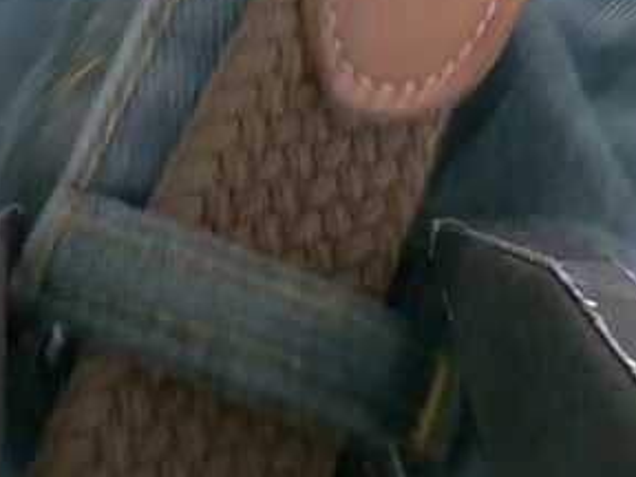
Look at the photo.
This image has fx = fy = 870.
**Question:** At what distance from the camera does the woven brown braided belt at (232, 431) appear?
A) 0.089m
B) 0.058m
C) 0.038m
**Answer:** A)

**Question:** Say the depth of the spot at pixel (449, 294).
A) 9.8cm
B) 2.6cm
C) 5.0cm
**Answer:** A)

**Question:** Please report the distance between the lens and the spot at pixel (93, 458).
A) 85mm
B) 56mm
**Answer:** A)

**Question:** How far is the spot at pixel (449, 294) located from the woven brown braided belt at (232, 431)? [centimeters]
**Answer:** 2.8cm

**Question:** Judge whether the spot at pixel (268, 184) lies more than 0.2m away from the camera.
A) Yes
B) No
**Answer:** B)

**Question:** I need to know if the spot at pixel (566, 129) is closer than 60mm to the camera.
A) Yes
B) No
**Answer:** B)

